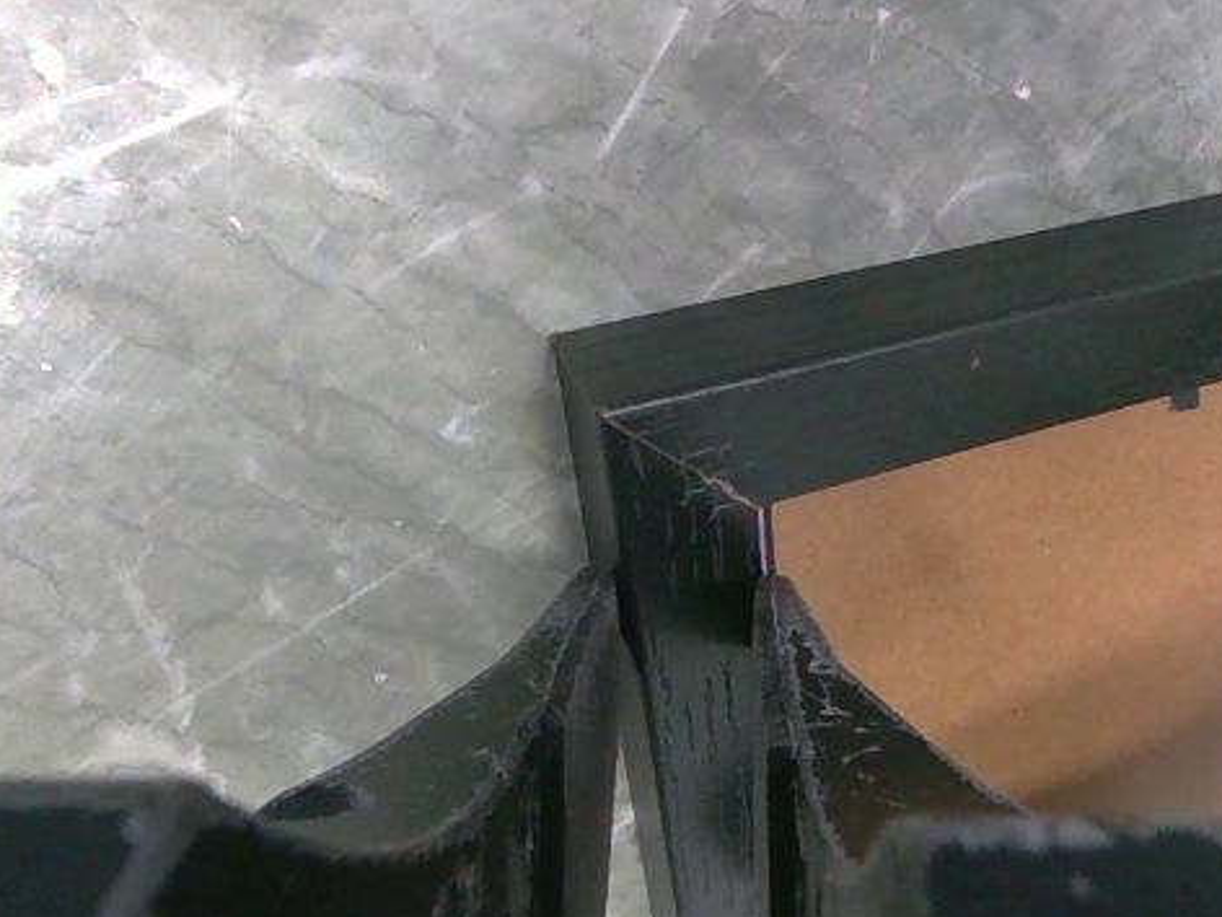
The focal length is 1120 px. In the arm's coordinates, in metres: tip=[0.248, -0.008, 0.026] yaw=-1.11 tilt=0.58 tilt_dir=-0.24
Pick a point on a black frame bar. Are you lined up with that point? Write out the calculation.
Black frame bar: pixel (752, 400)
Where the gripper would land: (644, 523)
Error right in the image ≈ 0.005 m
Error up in the image ≈ 0.029 m
Image right, in the arm's axes = (cos(yaw), sin(yaw)) = (cos(-1.11), sin(-1.11)) = (0.445, -0.896)
Image up, in the arm's axes = (-sin(yaw), cos(yaw)) = (0.896, 0.445)
Move = error right × image right + error up × image up = 0.005 × (0.445, -0.896) + 0.029 × (0.896, 0.445) = (0.028, 0.008) m
Goal = tip + move = (0.248, -0.008) + (0.028, 0.008) = (0.276, 0.000) m
Length of the move = √(0.028² + 0.008²) = 0.029 m
Lined up (within 0.02 m)? 0.029 ≥ 0.02, so no
